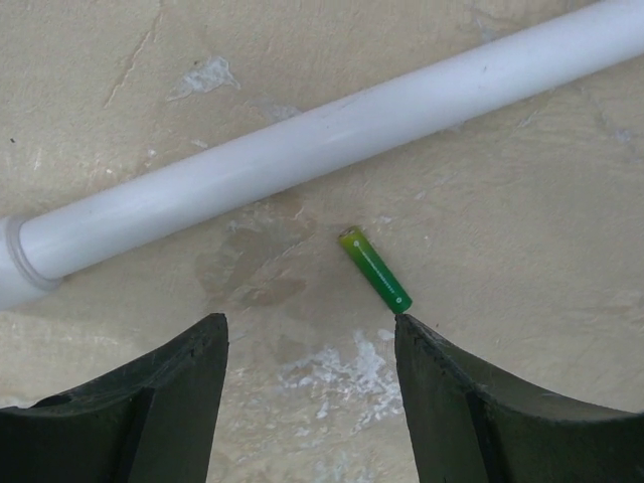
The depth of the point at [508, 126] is 19cm.
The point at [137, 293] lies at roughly 19cm from the camera.
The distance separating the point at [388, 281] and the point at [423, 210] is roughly 4cm.
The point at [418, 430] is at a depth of 11cm.
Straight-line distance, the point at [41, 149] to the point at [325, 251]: 13cm.
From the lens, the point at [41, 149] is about 18cm away.
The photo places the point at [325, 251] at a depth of 19cm.
